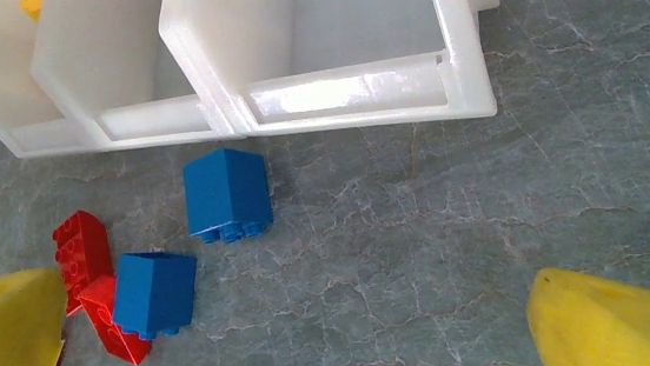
**Question:** Sideways bump of the red lego located at (97, 298) with the gripper: trailing edge is left or right, camera view?
**Answer:** right

**Question:** If the gripper ignored the item closer to the image's top edge, which of the yellow lego located at (31, 1) or the red lego located at (97, 298) would it pick?
**Answer:** the red lego

**Question:** To slide the red lego located at (97, 298) to the horizontal centre of the photo, which way should it move, left or right?
**Answer:** right

